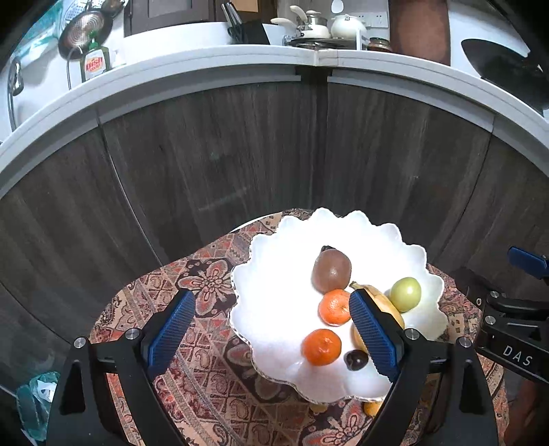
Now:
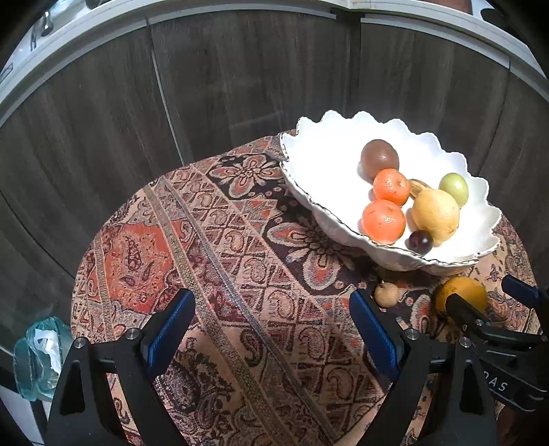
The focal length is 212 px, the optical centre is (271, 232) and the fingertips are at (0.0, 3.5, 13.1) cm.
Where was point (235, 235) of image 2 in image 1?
[203, 354]
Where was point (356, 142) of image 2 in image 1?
[313, 245]
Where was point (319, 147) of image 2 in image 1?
[273, 266]
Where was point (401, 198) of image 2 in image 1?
[344, 319]
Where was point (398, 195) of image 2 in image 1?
[340, 319]
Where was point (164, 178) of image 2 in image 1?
[140, 282]
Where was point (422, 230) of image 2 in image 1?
[358, 350]
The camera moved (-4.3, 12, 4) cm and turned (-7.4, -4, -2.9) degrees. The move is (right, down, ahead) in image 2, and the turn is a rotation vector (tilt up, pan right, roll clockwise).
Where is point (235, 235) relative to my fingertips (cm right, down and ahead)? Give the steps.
Match in image 1: (203, 354)
Lens distortion: too large to triangulate
Depth by eye ≈ 21.9 cm
Right of the camera = (x - centre x) * depth / focal length = (235 - 271) * 21.9 / 212 = -3.7 cm
Down from the camera = (y - centre y) * depth / focal length = (235 - 232) * 21.9 / 212 = 0.3 cm
Offset = (right, down, depth) - fingertips = (-3.7, 0.3, 21.9) - (0.0, 3.5, 13.1) = (-3.7, -3.2, 8.8) cm
Would the fingertips close on that exact spot? no
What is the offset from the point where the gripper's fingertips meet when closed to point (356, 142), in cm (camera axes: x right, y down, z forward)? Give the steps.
Match in image 1: (313, 245)
Lens distortion: too large to triangulate
Depth by eye ≈ 28.6 cm
Right of the camera ≈ 13.1 cm
Down from the camera ≈ -13.9 cm
Offset = (right, down, depth) - fingertips = (13.1, -13.9, 28.6) - (0.0, 3.5, 13.1) = (13.1, -17.4, 15.5) cm
Would the fingertips close on that exact spot? no
